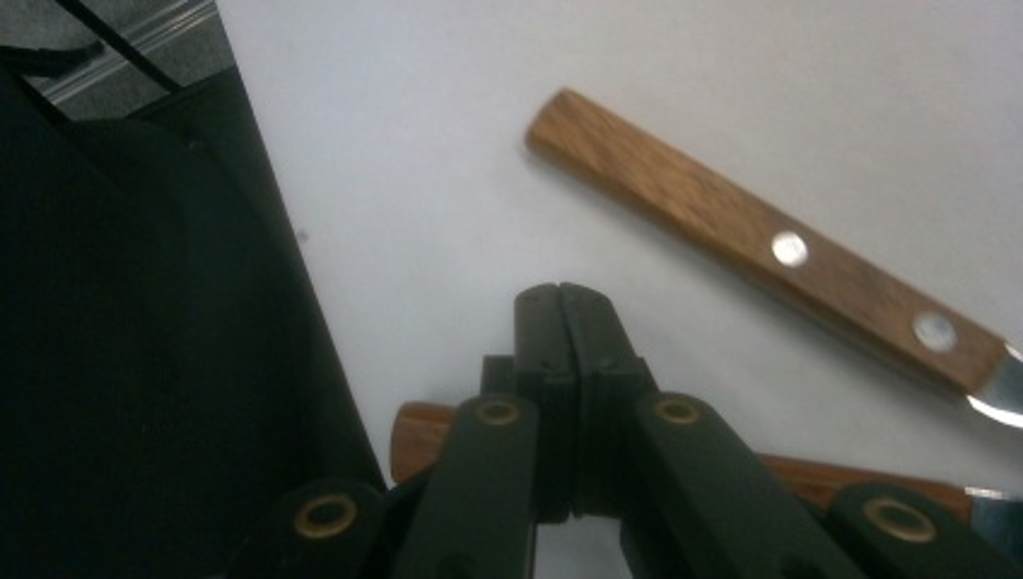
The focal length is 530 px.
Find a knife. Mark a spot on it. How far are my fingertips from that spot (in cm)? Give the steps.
Where the fingertips would meet: pixel (552, 320), depth ≈ 11.2 cm
Knife: pixel (922, 336), depth ≈ 9.0 cm
Forward = object depth - fingertip depth = 9.0 - 11.2 = -2.2 cm
Right of the fingertips ≈ 6.3 cm
Down from the fingertips ≈ 0.2 cm
Distance = √(forward² + right² + down²) = √((-2.2)² + 6.3² + 0.2²) = 6.7 cm
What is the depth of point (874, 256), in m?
0.11
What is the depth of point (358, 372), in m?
0.12
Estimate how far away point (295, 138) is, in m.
0.14
